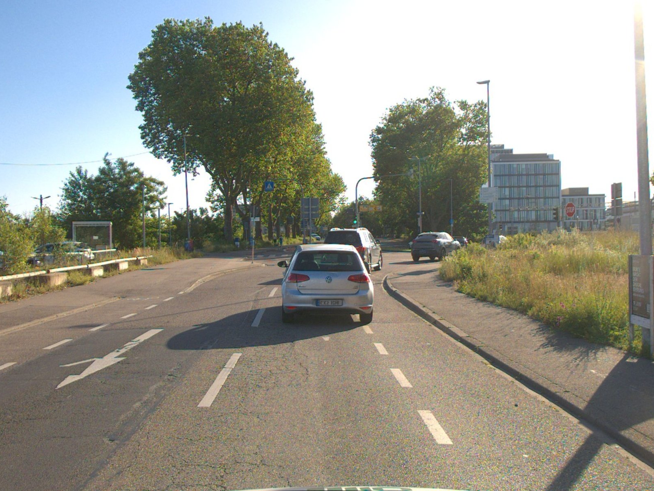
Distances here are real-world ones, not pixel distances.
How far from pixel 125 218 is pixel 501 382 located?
42.0 meters

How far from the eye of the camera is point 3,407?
640 cm

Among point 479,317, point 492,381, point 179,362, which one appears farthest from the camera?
point 479,317

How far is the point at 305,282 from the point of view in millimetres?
11812

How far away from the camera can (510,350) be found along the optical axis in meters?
9.27

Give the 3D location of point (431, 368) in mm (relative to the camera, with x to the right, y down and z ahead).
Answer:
(1300, 1455, 8225)

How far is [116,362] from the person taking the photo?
862cm

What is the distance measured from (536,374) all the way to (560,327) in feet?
9.84

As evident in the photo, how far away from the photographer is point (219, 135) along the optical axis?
62.8 metres

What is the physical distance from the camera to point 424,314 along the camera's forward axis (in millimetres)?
14235

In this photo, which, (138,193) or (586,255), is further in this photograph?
(138,193)

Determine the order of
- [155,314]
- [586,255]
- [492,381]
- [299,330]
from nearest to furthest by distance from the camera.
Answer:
[492,381], [299,330], [155,314], [586,255]

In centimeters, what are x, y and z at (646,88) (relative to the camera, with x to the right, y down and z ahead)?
(419, -197, 867)

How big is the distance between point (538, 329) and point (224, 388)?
19.8 ft

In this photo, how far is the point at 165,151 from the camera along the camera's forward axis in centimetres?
7308

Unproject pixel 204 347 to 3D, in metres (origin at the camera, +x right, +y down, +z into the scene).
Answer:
(-1.78, 1.41, 9.60)

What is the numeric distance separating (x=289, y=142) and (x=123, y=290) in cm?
4795

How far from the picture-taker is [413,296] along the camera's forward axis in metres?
17.1

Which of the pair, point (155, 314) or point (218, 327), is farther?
point (155, 314)

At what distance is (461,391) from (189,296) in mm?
13468

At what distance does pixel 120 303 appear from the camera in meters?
18.1

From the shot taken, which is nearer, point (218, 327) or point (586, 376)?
point (586, 376)

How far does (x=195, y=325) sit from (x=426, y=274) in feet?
43.8
